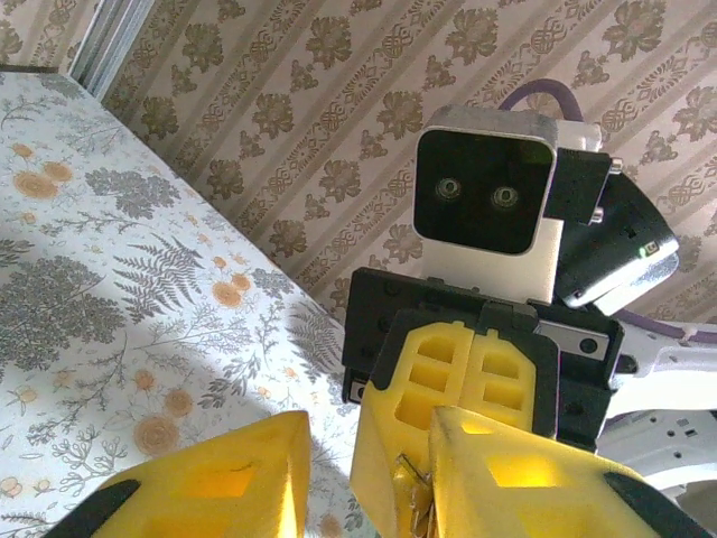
less depth (the surface at (688, 139) vs the surface at (71, 458)): The surface at (71, 458)
the surface at (682, 101) distance from lens: 56 cm
the surface at (270, 145) z distance from camera: 68 cm
camera-to-surface at (72, 260) distance: 44 cm
estimated depth of the surface at (401, 519): 10 cm
distance camera to the surface at (304, 325): 64 cm
